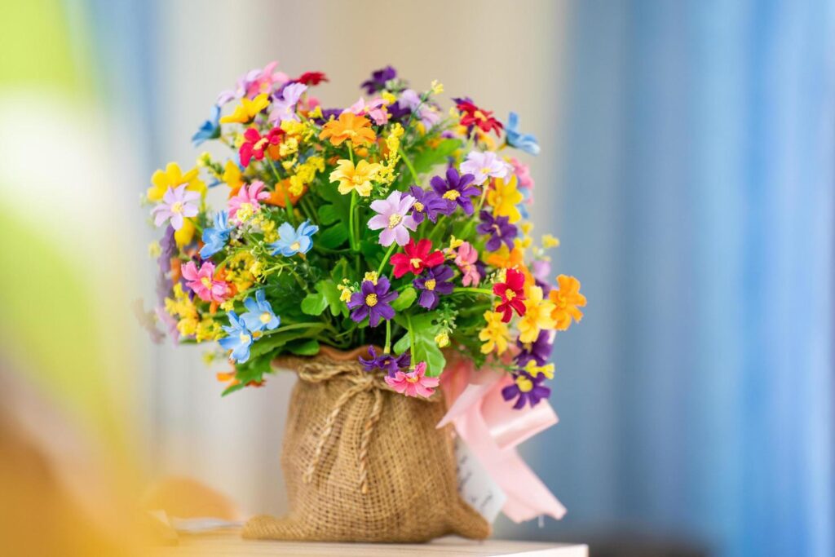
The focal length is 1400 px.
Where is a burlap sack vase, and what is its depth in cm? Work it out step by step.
Position in the image: (365, 461)
Edge pixels: (276, 364), (482, 538)
Size in the image = √((482 - 276)² + (538 - 364)²) = 270 px
Real size ≈ 15.1 cm
Depth = focal length · real size / size in the image = 1400 · 15.1 / 270 = 78.3 cm
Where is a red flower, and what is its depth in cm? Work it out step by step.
Position in the image: (416, 258)
Edge pixels: (392, 265), (439, 251)
Size in the image = √((439 - 392)² + (265 - 251)²) = 49 px
Real size ≈ 2.6 cm
Depth = focal length · real size / size in the image = 1400 · 2.6 / 49 = 74.3 cm
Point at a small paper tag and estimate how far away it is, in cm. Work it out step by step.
Position in the image: (478, 484)
Edge pixels: (455, 439), (495, 519)
Size in the image = √((495 - 455)² + (519 - 439)²) = 89 px
Real size ≈ 5.4 cm
Depth = focal length · real size / size in the image = 1400 · 5.4 / 89 = 84.9 cm
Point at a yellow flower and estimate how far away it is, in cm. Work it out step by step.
Position in the image: (174, 181)
Edge pixels: (148, 187), (201, 179)
Size in the image = √((201 - 148)² + (187 - 179)²) = 54 px
Real size ≈ 3.1 cm
Depth = focal length · real size / size in the image = 1400 · 3.1 / 54 = 80.4 cm
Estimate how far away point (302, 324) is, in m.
0.767
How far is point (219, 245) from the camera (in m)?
0.745
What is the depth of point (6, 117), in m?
0.806
